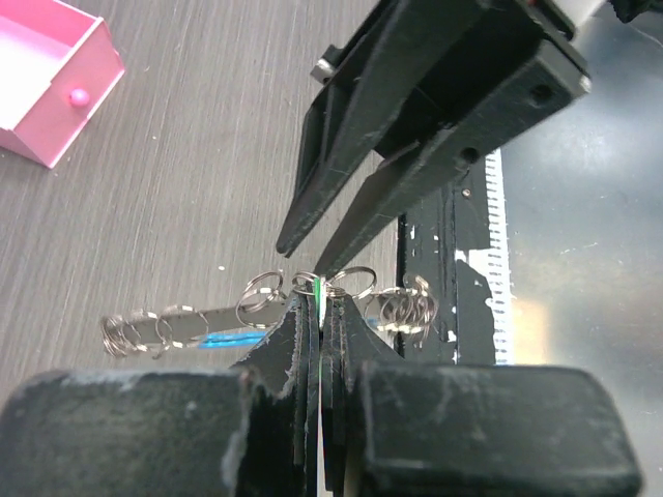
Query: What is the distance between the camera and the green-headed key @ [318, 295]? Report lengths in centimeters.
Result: ~13.4 centimeters
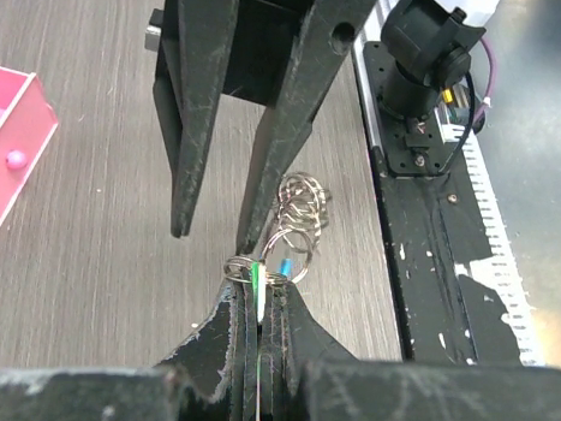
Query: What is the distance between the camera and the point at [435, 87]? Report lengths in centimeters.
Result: ~47.9 centimeters
